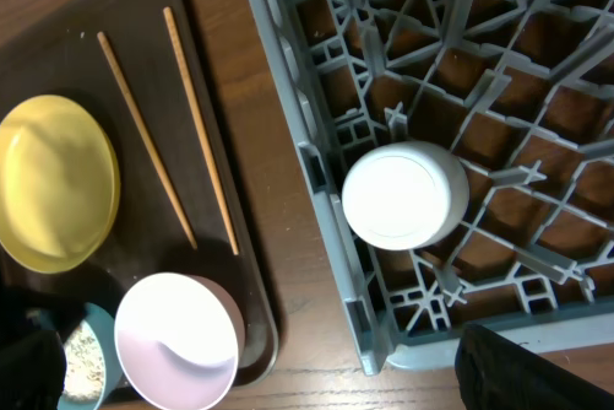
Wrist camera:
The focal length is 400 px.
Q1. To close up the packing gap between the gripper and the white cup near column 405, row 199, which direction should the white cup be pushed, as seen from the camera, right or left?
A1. left

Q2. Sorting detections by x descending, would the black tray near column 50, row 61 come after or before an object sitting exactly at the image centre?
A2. after

